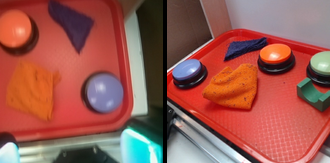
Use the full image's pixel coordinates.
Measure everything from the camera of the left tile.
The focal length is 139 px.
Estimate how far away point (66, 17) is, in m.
0.28
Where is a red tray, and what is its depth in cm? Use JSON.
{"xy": [69, 127], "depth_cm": 28.4}
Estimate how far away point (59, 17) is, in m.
0.28
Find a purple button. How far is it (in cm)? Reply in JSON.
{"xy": [103, 92], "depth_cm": 26.2}
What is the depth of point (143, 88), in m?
0.30
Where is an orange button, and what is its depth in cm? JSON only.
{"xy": [13, 28], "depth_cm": 24.9}
